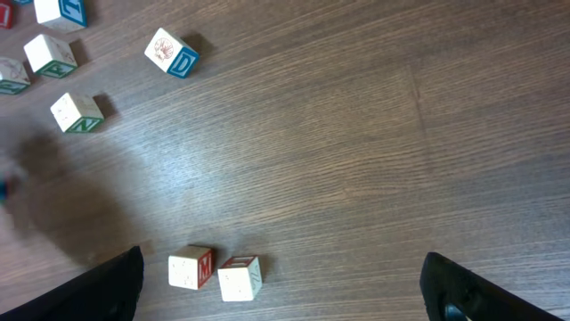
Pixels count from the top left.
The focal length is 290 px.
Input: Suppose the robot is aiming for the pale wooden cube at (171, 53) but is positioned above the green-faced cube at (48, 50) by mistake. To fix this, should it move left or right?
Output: right
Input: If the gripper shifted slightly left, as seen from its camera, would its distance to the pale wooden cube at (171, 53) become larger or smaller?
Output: smaller
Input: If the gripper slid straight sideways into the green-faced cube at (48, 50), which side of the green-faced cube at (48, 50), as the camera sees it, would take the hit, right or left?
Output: right
